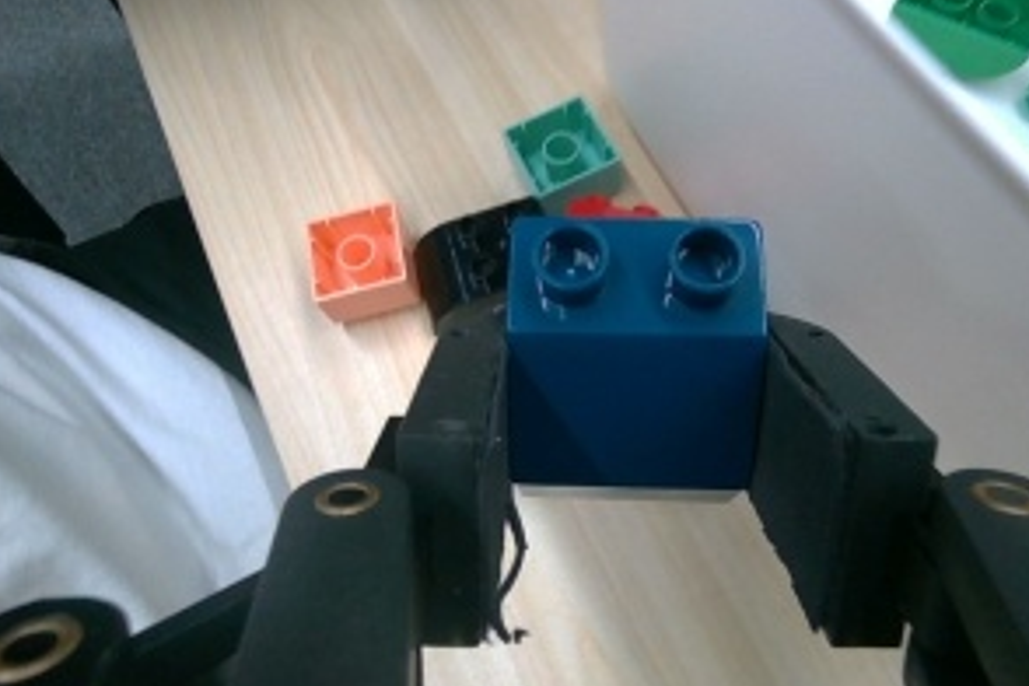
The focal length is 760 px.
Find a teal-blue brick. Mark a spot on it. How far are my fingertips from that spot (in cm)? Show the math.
Where the fingertips would meet: pixel (622, 366), depth ~ 11.2 cm
Teal-blue brick: pixel (631, 292), depth ~ 9.7 cm
Ahead = object depth - fingertip depth = 9.7 - 11.2 = -1.5 cm
Right of the fingertips ~ 0.0 cm
Down from the fingertips ~ -1.0 cm
Total distance = sqrt(ahead**2 + right**2 + down**2) = sqrt((-1.5)**2 + 0.0**2 + (-1.0)**2) = 1.8 cm
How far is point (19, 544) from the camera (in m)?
0.230
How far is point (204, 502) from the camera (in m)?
0.277
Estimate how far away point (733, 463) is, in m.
0.101
